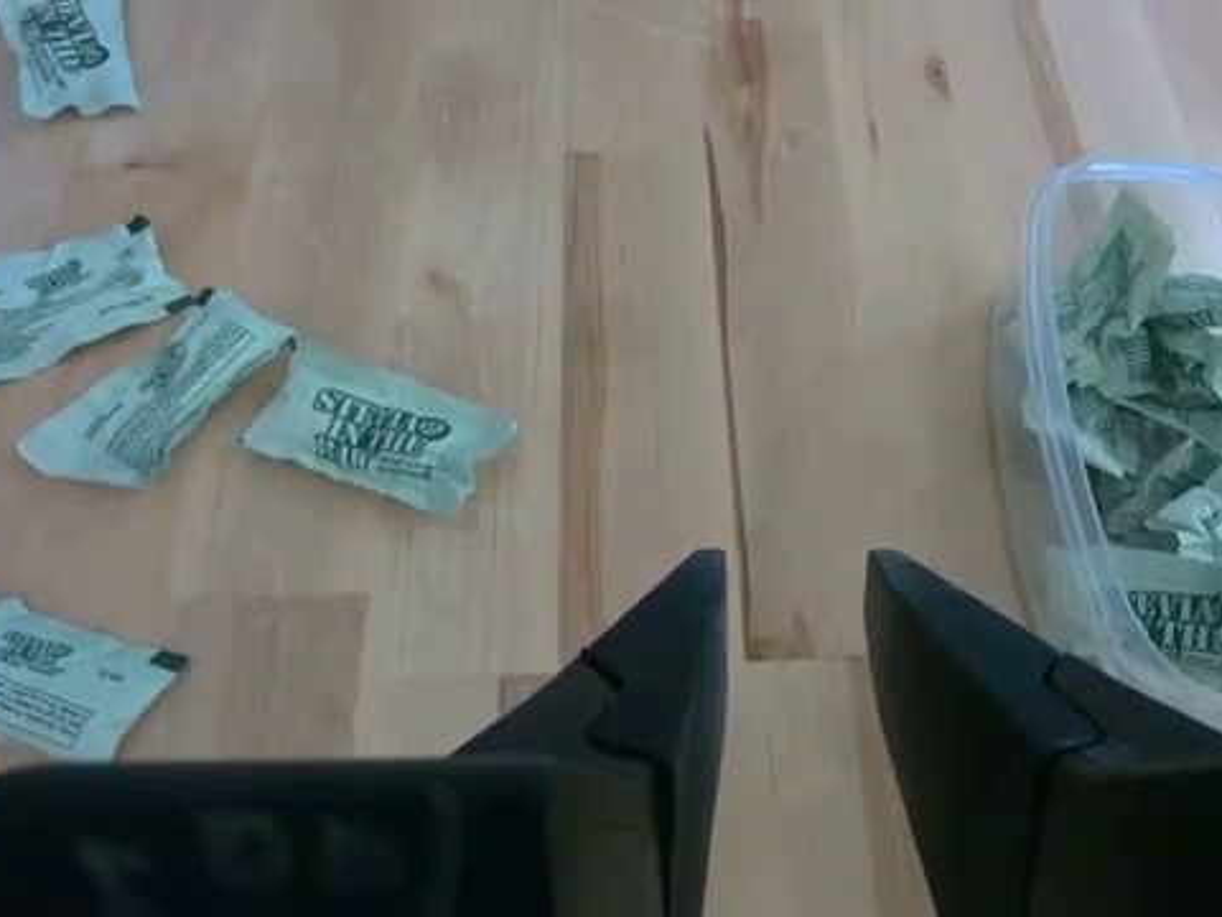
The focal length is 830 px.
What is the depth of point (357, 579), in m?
0.191
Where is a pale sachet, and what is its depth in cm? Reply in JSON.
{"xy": [388, 434], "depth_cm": 20.0}
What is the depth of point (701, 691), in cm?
7.1
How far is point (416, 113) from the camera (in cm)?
24.9
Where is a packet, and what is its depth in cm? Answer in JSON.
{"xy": [19, 306], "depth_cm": 20.2}
